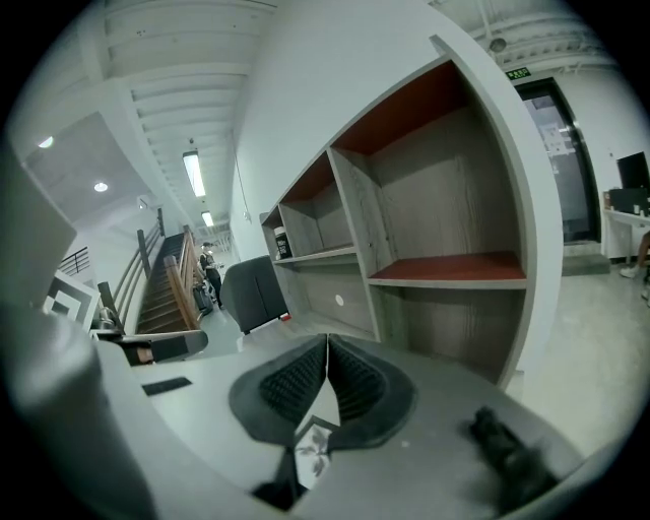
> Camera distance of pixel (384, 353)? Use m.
0.076 m
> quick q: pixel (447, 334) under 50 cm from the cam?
yes
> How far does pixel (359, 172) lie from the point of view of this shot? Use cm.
28.8 cm
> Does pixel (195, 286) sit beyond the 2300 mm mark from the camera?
yes
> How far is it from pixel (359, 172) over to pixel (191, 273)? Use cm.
437.6 cm
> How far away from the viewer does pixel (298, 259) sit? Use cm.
49.1 cm
